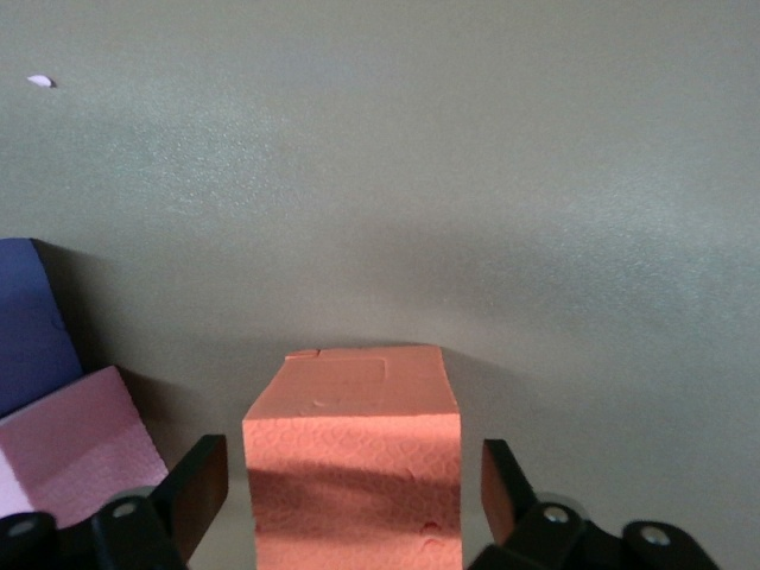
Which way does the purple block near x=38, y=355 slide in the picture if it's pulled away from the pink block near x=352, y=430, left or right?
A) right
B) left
B
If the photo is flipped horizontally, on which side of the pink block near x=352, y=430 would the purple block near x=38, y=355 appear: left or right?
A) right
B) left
A
